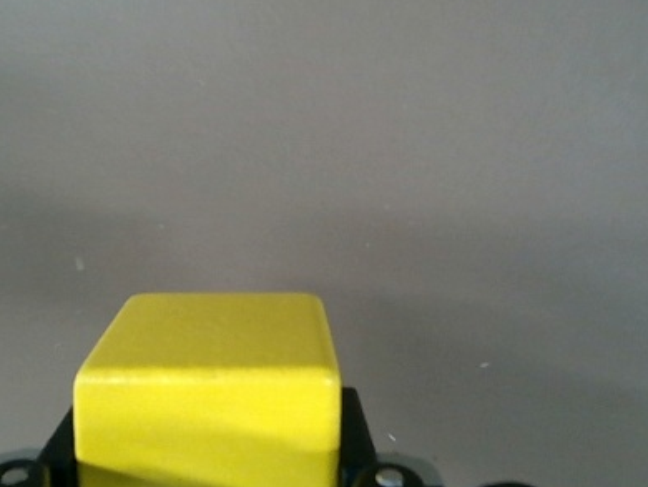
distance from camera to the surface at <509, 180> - 285 millimeters
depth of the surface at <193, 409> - 119 millimeters
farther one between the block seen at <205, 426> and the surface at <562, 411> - the surface at <562, 411>
